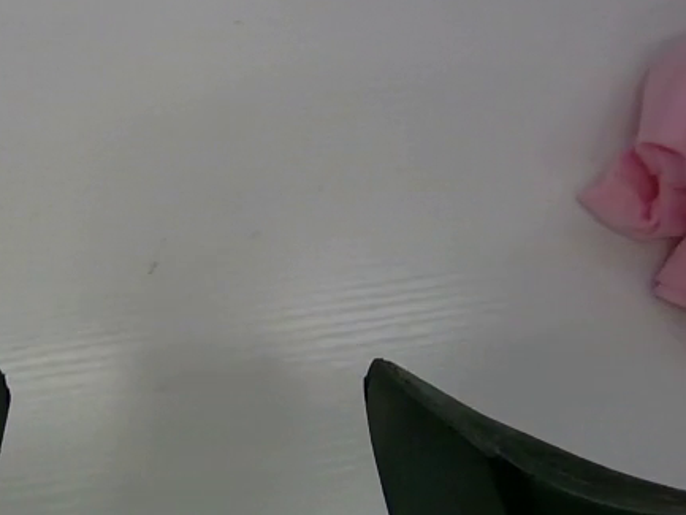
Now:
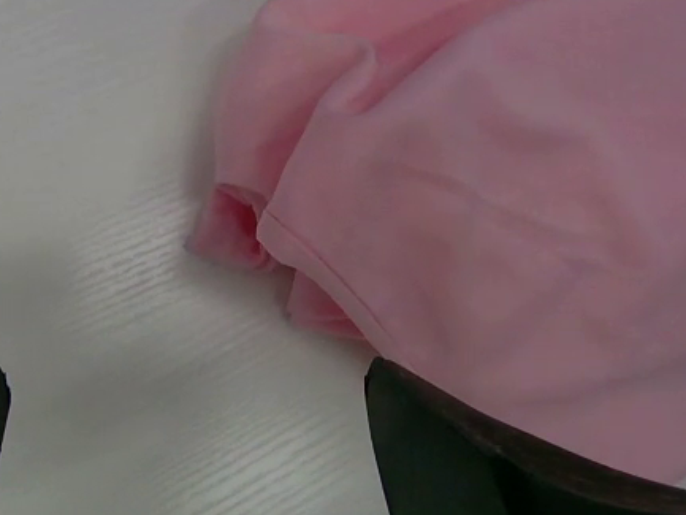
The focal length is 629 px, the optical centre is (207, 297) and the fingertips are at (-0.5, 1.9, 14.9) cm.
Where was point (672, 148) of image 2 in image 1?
out of view
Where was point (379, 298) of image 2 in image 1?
out of view
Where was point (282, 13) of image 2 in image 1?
out of view
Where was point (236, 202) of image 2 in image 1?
[644, 169]
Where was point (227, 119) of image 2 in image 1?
[664, 90]
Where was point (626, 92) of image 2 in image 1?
out of view
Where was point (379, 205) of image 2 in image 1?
out of view
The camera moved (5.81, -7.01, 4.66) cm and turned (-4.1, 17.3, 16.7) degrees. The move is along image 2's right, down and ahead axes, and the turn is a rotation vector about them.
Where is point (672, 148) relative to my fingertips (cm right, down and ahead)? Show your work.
Match in image 1: out of view, so can't triangulate
Estimated depth ~ 21.8 cm
Right of the camera ~ 16.4 cm
Down from the camera ~ -5.3 cm
From the fingertips = (right, down, depth) - fingertips = (16.4, -5.3, 21.8) - (-0.5, 1.9, 14.9) = (16.9, -7.2, 6.9) cm
Between the fingers? no
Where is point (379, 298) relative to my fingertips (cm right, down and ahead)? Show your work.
Match in image 1: out of view, so can't triangulate
Estimated depth ~ 20.5 cm
Right of the camera = (x - centre x) * depth / focal length = (379 - 207) * 20.5 / 629 = 5.6 cm
Down from the camera = (y - centre y) * depth / focal length = (298 - 297) * 20.5 / 629 = 0.0 cm
From the fingertips = (right, down, depth) - fingertips = (5.6, 0.0, 20.5) - (-0.5, 1.9, 14.9) = (6.1, -1.9, 5.6) cm
Between the fingers? no
